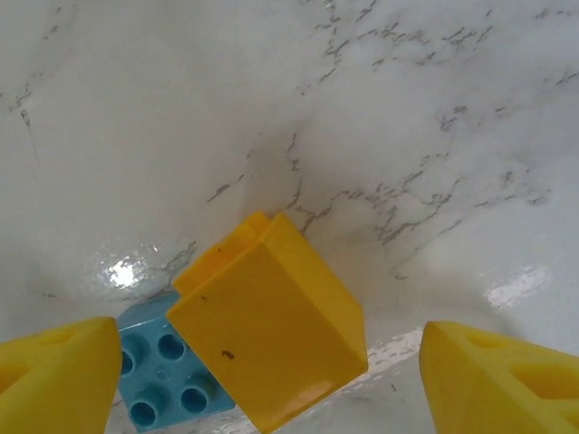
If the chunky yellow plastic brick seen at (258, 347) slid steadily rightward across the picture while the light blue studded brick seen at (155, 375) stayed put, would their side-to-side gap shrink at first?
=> no
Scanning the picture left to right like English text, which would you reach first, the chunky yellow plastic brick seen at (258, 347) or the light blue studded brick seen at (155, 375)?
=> the light blue studded brick
